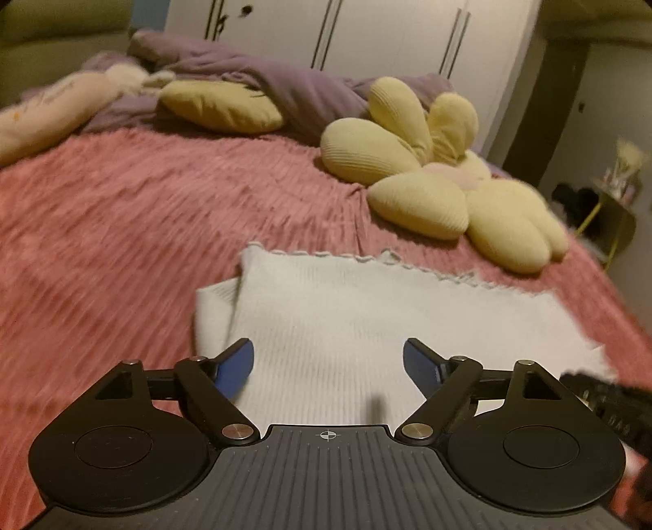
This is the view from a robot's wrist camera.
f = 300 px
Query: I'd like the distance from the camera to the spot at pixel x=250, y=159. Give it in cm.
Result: 48.6 cm.
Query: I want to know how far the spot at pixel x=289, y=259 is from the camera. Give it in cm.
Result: 27.9 cm.
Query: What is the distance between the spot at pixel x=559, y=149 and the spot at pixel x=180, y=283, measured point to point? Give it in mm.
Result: 3294 mm.
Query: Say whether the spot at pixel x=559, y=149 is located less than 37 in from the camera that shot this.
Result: No.
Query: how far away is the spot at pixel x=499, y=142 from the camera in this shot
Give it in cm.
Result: 313.3 cm.
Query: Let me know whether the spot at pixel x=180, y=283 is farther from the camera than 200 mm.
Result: Yes.
